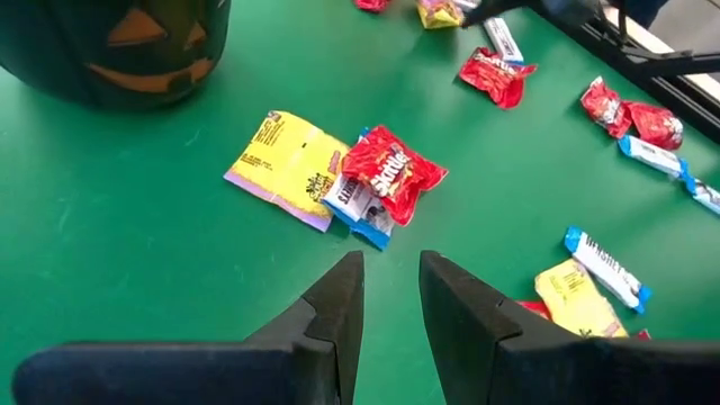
Is the yellow packet located at (286,168) narrow enough to fit between gripper fingers that open to 10 cm? Answer: Yes.
Which way across the photo must the red packet located at (496,77) be dragged so that it reaches the yellow packet located at (286,168)? Answer right or left. Answer: left
Assuming the red packet located at (496,77) stays put, should the yellow packet located at (286,168) be carried down or up in the picture to reach it? Answer: up
Versus the yellow packet located at (286,168), is the red packet located at (496,77) closer or farther in camera depth? Answer: farther
